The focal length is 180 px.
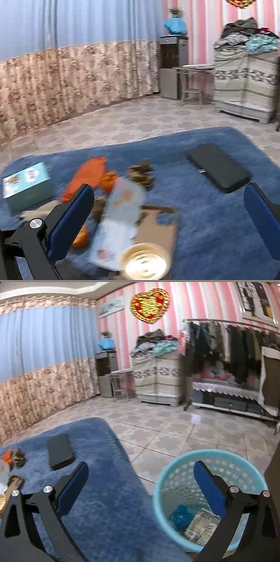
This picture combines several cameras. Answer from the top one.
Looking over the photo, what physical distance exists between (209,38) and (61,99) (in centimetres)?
225.6

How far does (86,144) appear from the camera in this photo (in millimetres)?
1666

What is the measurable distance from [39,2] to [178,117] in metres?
2.288

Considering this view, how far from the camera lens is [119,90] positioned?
107.83 inches

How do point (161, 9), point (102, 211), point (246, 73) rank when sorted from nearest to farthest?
point (102, 211) → point (246, 73) → point (161, 9)

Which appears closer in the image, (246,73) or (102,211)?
(102,211)

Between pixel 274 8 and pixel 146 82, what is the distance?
2.281 metres

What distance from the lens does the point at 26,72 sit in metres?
1.759

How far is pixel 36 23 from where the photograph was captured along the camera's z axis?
1602mm

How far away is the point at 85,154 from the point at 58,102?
2009mm

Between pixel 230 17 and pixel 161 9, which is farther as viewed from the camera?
pixel 161 9

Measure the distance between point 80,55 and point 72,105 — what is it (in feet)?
2.208

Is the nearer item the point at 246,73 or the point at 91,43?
the point at 246,73

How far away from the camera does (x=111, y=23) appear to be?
2.214 metres

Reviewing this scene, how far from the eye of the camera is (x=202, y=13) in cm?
216.4

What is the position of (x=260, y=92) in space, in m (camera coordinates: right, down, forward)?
(1.284, -0.513, 1.612)

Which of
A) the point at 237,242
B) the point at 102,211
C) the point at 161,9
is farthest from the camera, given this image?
the point at 161,9

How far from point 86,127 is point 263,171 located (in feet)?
6.445

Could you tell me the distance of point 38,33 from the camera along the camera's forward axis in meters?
1.675

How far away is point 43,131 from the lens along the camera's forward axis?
2063mm

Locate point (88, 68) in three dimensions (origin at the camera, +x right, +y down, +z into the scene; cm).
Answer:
(-72.9, -96.0, 231.3)

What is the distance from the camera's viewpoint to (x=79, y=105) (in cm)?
242.7

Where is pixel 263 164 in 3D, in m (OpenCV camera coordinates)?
(0.279, 0.060, 0.349)
